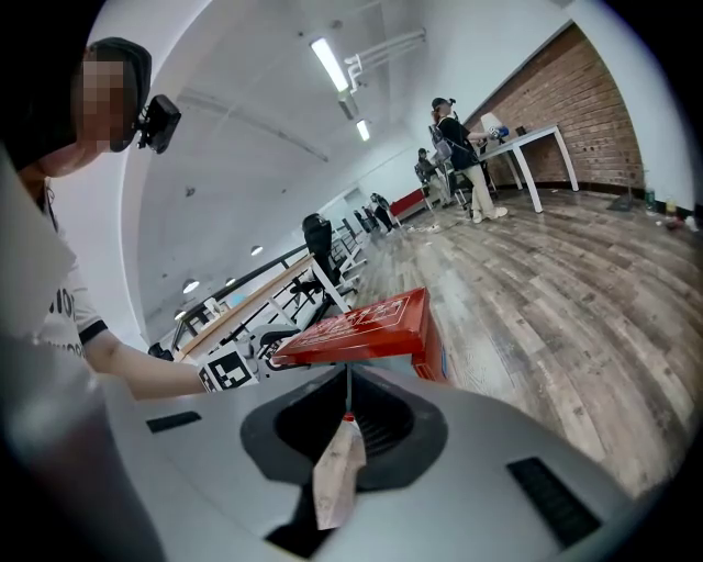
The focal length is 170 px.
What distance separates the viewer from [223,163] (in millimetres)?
2374

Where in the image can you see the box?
(364,327)

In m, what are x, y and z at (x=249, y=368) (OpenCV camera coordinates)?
(-0.171, 0.144, 0.240)

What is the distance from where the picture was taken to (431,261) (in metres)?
1.72

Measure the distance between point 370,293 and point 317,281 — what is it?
0.63 meters

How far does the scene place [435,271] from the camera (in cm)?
147.9

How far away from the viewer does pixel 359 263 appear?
3567 millimetres

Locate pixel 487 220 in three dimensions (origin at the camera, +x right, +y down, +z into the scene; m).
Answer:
(1.731, -0.811, 1.676)

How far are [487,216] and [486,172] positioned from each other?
45.35 inches

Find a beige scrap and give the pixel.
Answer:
(336, 471)

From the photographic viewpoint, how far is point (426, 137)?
3.44m

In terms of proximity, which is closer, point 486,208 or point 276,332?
point 276,332

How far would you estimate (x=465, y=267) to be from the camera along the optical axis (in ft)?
4.04

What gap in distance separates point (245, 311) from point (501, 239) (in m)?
2.00

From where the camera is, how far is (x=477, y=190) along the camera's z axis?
1587 millimetres

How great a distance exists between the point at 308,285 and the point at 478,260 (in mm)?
1695

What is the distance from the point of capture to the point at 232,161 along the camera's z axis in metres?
2.51

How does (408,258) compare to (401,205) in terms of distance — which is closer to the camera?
(408,258)

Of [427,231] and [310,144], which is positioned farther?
[310,144]
